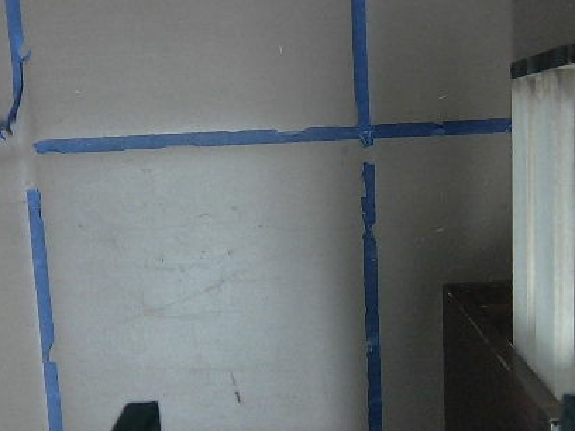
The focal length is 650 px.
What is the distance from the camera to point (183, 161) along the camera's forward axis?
18.47 inches

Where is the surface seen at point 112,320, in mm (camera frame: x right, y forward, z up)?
(-129, 492, -77)

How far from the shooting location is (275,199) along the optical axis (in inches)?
18.61

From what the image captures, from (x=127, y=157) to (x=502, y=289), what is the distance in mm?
282

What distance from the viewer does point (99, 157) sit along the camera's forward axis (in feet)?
1.542

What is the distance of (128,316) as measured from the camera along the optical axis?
0.491m

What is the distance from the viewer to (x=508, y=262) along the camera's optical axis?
47.7cm

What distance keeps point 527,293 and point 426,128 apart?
6.33 inches

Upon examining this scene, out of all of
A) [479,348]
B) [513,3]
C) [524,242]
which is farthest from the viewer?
[513,3]

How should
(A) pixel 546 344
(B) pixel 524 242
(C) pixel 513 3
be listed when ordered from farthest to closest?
1. (C) pixel 513 3
2. (B) pixel 524 242
3. (A) pixel 546 344

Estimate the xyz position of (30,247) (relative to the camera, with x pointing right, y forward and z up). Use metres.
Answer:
(-0.187, 0.483, -0.023)

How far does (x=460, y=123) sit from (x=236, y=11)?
176mm

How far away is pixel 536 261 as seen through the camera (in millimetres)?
328

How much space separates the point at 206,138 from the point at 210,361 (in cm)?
16.6

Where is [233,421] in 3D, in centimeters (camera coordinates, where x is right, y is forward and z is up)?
(-4.1, 50.4, -15.6)

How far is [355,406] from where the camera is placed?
0.499 m

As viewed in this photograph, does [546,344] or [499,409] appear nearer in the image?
[546,344]

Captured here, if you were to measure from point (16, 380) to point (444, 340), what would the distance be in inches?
12.61

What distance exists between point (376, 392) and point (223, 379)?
11.6 cm

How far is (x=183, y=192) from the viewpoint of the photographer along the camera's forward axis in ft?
1.552

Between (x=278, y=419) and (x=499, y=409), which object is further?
(x=278, y=419)

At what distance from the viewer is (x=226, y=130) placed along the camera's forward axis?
46.4cm

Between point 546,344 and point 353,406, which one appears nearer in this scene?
point 546,344
